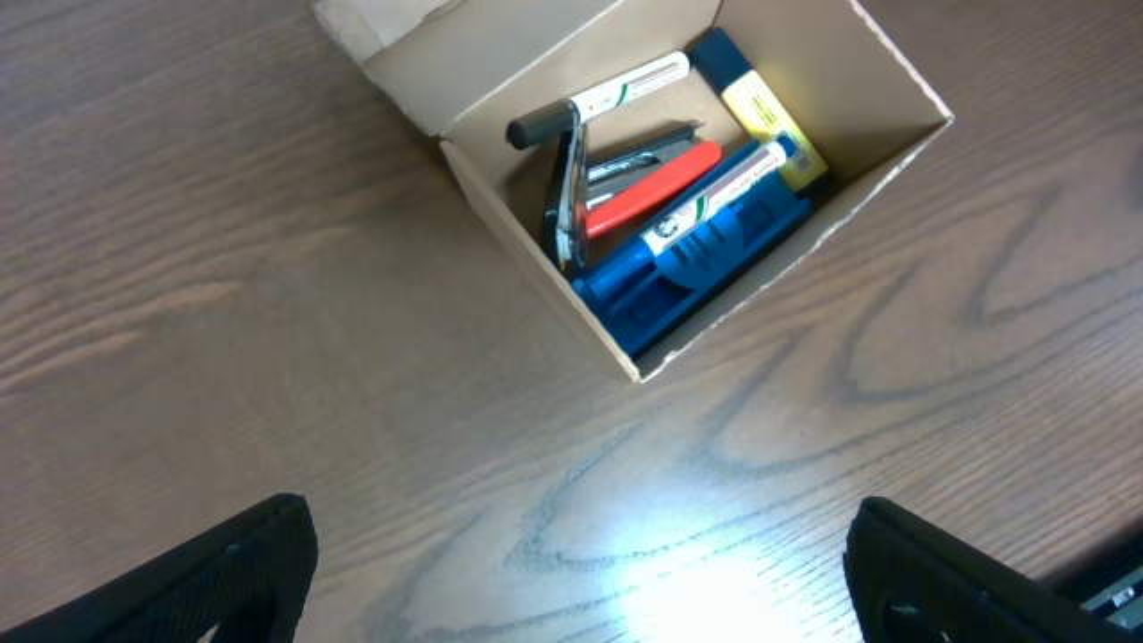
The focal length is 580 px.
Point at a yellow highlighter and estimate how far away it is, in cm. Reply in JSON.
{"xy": [727, 72], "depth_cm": 34.7}
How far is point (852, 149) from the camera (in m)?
0.32
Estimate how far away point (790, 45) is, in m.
0.31
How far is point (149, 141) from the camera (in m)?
0.34
